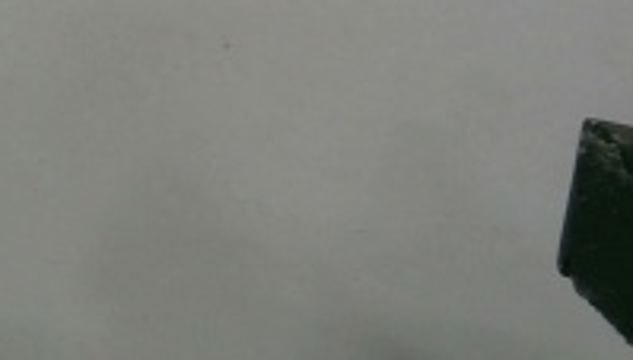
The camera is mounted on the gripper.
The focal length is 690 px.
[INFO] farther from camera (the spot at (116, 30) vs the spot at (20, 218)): spot at (116, 30)
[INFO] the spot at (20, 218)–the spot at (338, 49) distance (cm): 8.2
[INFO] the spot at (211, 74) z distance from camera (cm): 15.6
